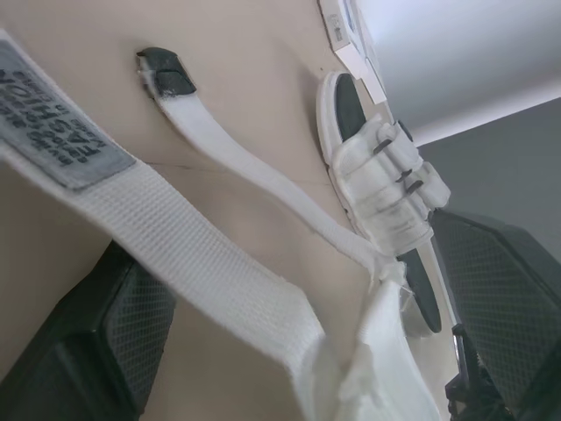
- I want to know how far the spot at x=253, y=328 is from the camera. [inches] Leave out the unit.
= 2.9
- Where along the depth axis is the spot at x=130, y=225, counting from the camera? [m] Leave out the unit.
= 0.065
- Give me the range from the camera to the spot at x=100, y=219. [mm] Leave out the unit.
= 63
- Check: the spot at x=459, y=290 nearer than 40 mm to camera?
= no
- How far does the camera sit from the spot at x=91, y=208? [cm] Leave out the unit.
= 6.2
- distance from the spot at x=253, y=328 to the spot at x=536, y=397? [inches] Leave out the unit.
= 2.1
